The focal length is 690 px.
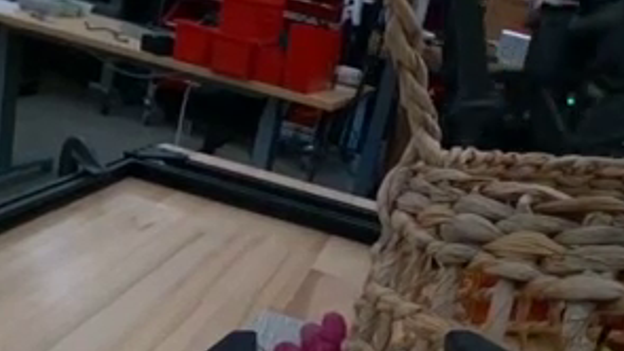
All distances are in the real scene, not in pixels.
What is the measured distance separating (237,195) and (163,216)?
11.4 cm

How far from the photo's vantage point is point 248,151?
2.99 metres

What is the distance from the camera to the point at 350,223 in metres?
0.78

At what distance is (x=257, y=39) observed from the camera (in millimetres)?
2321

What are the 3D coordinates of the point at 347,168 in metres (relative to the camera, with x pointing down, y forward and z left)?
(-0.030, 3.403, -0.173)

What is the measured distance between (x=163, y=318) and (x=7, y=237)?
0.585ft

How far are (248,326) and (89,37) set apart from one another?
2.22 metres

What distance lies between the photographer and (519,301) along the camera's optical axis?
19.0cm

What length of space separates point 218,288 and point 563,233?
0.42 meters

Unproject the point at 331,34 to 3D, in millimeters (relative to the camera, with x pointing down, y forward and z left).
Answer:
(-465, 2359, -61)

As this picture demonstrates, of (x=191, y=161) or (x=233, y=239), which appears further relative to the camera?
(x=191, y=161)

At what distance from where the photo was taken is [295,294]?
58.9cm

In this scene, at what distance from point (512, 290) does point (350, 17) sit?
2538 mm

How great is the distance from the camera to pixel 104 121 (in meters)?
4.03

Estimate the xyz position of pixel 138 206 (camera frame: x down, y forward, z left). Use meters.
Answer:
(0.033, 0.720, 0.184)

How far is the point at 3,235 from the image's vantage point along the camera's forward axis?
576 millimetres

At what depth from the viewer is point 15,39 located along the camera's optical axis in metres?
3.00

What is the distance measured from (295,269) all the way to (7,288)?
26.0 cm

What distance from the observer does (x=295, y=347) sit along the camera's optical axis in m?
0.40
